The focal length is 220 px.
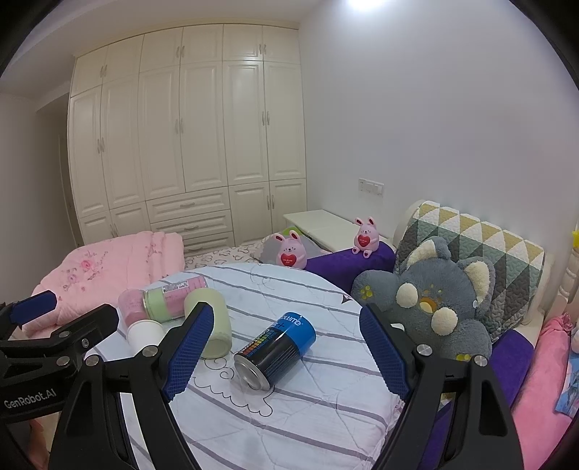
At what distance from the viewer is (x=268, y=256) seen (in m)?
1.369

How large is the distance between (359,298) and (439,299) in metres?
0.320

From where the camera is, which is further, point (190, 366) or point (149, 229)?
point (149, 229)

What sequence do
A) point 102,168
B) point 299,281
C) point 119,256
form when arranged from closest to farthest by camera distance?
point 299,281 < point 119,256 < point 102,168

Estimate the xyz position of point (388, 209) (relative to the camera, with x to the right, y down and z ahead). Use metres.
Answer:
(0.628, -0.232, 1.245)

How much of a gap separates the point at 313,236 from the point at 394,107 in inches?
37.91

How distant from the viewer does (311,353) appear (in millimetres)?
311

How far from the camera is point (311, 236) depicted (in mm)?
1462

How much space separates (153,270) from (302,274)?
0.842 meters

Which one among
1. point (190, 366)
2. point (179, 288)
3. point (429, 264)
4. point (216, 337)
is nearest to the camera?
point (190, 366)

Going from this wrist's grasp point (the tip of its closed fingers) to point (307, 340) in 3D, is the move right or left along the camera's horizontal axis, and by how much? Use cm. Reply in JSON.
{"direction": "right", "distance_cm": 2.9}

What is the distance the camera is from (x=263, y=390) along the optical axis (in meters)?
0.254

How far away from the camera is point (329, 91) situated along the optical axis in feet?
4.777

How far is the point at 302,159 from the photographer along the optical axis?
2103 millimetres

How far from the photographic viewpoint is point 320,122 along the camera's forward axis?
1.708m

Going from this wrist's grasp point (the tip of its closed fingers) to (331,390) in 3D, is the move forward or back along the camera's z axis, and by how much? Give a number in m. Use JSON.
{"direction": "forward", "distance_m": 0.117}

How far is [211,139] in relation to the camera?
5.652 feet

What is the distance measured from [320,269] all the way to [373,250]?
0.257 m

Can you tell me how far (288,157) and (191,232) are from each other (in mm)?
1163

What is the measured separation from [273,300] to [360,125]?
4.450ft

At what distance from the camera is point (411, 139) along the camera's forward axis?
3.092ft

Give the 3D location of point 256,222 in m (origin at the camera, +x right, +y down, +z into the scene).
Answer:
(-0.281, -0.244, 2.165)

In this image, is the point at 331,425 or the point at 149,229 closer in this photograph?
the point at 331,425

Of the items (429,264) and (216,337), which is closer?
(216,337)

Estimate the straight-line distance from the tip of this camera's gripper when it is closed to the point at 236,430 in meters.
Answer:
0.201

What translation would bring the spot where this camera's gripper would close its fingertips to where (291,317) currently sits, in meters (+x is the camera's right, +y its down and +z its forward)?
(0.007, 0.063, 0.179)

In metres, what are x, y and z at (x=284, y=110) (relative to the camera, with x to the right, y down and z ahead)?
(-0.006, -1.320, 1.850)
